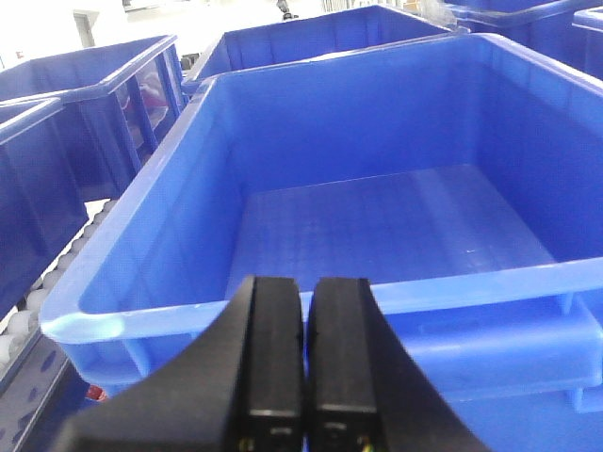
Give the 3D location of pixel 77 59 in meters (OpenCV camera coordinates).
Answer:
(-0.399, -0.273, 0.880)

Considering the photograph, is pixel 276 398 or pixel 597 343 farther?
pixel 597 343

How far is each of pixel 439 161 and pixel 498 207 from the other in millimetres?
118

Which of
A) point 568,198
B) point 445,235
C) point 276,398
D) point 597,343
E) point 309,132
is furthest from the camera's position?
point 309,132

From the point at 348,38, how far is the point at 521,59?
54.8 centimetres

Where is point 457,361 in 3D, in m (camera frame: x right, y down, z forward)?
(0.061, 0.057, 0.170)

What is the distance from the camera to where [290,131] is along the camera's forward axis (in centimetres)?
56.6

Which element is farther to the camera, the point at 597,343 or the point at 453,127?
the point at 453,127

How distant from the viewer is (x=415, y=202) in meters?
0.519

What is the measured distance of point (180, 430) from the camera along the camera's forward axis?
0.059m

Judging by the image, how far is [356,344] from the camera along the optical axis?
0.292ft

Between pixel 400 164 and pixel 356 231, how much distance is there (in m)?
0.138

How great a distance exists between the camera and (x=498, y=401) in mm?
190

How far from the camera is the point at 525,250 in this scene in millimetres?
410

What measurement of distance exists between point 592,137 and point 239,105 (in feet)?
1.173

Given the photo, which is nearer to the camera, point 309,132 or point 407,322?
point 407,322

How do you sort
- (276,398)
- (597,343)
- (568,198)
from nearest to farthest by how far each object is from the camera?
1. (276,398)
2. (597,343)
3. (568,198)

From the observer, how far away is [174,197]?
1.109 feet

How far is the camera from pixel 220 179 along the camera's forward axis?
0.482 meters

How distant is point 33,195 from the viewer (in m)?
0.526

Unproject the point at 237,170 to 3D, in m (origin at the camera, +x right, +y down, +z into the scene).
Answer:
(-0.065, -0.042, 0.571)

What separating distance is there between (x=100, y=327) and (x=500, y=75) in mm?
429

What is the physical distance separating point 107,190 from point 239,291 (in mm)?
598
